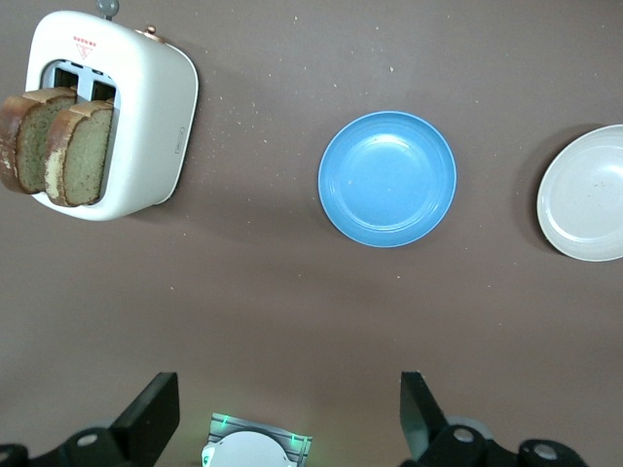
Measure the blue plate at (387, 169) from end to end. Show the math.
Actual span ≈ 19.9 cm
Edge pixels: (318, 179), (456, 179)
Span in the image = 456 - 318 = 138 px
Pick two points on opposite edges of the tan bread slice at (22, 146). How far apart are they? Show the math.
Actual span ≈ 10.5 cm
Edge pixels: (8, 187), (44, 88)
Span in the image = √((44 - 8)² + (187 - 88)²) = 105 px
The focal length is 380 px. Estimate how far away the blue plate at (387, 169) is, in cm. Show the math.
Distance = focal length × actual span / span in the image = 380 × 19.9 / 138 = 54.8 cm
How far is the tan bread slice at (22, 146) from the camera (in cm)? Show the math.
Distance = focal length × actual span / span in the image = 380 × 10.5 / 105 = 38.0 cm
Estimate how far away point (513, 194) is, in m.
0.568
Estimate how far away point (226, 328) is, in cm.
65.8
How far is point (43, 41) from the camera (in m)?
0.389
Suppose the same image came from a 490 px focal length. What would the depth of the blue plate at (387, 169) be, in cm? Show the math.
Distance = focal length × actual span / span in the image = 490 × 19.9 / 138 = 70.7 cm
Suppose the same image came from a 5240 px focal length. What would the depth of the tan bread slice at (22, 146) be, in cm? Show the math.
Distance = focal length × actual span / span in the image = 5240 × 10.5 / 105 = 524.0 cm
